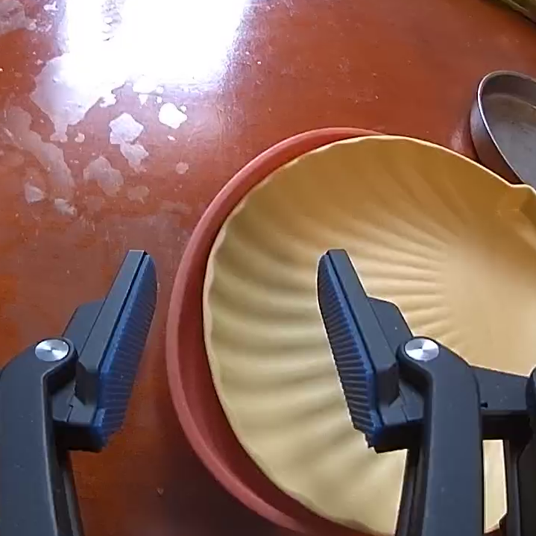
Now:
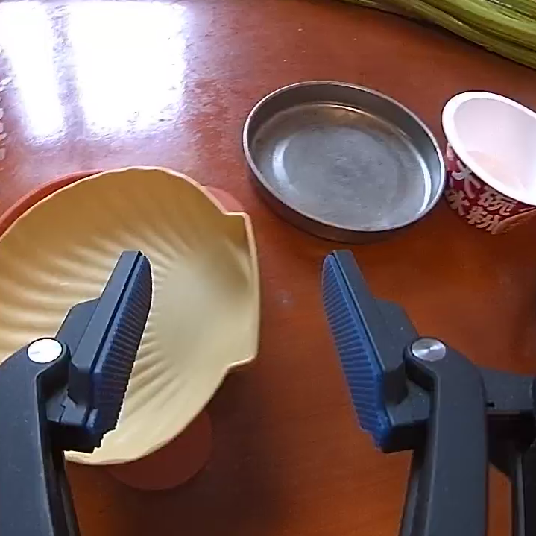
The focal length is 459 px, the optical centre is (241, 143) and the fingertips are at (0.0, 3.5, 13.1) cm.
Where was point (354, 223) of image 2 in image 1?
out of view
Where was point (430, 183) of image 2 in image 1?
out of view
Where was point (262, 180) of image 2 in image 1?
[506, 160]
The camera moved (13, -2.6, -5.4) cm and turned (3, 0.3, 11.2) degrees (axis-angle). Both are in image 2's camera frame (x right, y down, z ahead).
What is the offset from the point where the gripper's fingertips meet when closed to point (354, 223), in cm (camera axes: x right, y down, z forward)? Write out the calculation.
In image 1: out of view, so can't triangulate
Depth ≈ 27.8 cm
Right of the camera ≈ 7.1 cm
Down from the camera ≈ 5.0 cm
From the fingertips = (right, down, depth) - fingertips = (7.1, 5.0, 27.8) - (0.0, 3.5, 13.1) = (7.1, 1.5, 14.7) cm
Between the fingers? no
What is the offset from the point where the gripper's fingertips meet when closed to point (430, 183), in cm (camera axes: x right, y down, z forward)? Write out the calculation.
In image 1: out of view, so can't triangulate
Depth ≈ 29.9 cm
Right of the camera ≈ 13.2 cm
Down from the camera ≈ 2.7 cm
From the fingertips = (right, down, depth) - fingertips = (13.2, 2.7, 29.9) - (0.0, 3.5, 13.1) = (13.2, -0.8, 16.8) cm
Between the fingers? no
